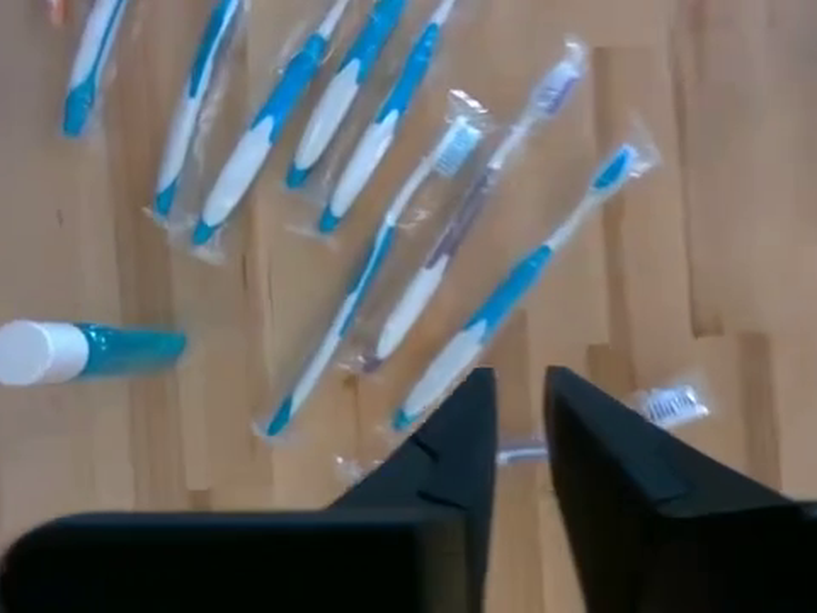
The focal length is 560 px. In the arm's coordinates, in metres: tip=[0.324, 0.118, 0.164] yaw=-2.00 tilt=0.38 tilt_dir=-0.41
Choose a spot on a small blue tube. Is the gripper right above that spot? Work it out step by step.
Small blue tube: pixel (82, 348)
Spot straight below the gripper: (499, 345)
Offset right in the picture ≈ -0.158 m
Offset up in the picture ≈ 0.001 m
Picture right, in the arm's axes = (cos(yaw), sin(yaw)) = (cos(-2.00), sin(-2.00)) = (-0.416, -0.909)
Picture up, in the arm's axes = (-sin(yaw), cos(yaw)) = (0.909, -0.416)
Move = offset right × picture right + offset up × picture up = -0.158 × (-0.416, -0.909) + 0.001 × (0.909, -0.416) = (0.067, 0.143) m
Target = tip + move = (0.324, 0.118) + (0.067, 0.143) = (0.391, 0.261) m
Distance to move = √(0.067² + 0.143²) = 0.158 m
Lined up (within 0.02 m)? 0.158 ≥ 0.02, so no
